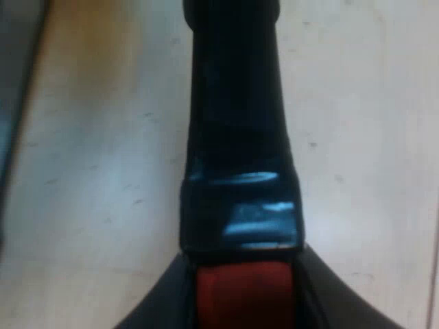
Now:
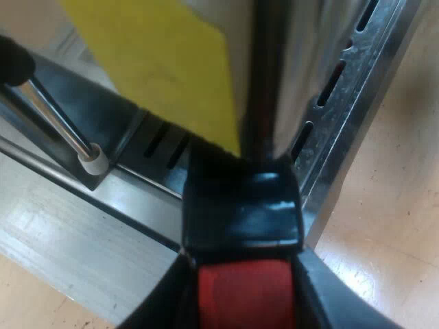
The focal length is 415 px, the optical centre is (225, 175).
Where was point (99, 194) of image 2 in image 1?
out of view
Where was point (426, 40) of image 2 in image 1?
out of view
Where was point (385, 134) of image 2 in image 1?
[63, 130]
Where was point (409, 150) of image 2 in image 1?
[94, 143]
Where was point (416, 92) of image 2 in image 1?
[93, 66]
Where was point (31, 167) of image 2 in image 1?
out of view
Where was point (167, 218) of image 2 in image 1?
out of view
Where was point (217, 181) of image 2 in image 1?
moved
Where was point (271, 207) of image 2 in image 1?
moved
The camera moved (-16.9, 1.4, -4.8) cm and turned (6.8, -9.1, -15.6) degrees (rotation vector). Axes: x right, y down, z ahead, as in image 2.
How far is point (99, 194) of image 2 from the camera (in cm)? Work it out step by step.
Match in image 1: out of view, so can't triangulate
Depth ≈ 25.5 cm
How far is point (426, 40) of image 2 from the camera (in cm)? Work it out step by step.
Match in image 1: out of view, so can't triangulate
Depth ≈ 33.6 cm
